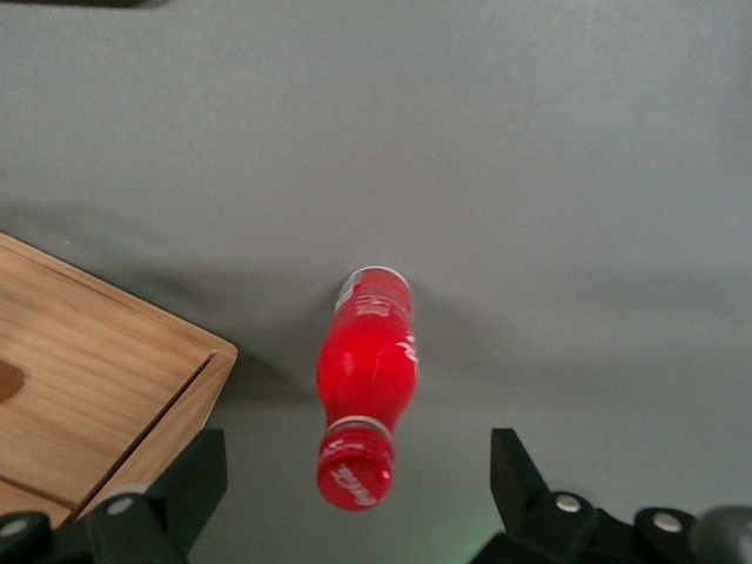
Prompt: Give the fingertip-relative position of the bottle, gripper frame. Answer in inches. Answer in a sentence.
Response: To land the fingertips on the bottle, translate the gripper 0.1 inches to the right, 0.3 inches up and 2.1 inches forward.

